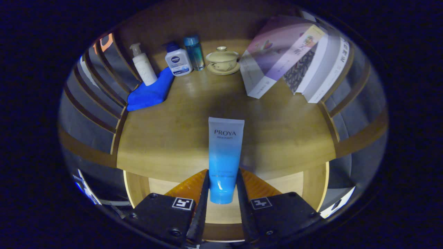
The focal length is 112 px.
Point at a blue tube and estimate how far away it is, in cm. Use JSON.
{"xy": [224, 157], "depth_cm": 11.1}
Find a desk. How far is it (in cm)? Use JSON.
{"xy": [277, 131], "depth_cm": 18.4}
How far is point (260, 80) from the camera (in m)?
0.171
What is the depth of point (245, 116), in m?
0.203
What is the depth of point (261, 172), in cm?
15.5
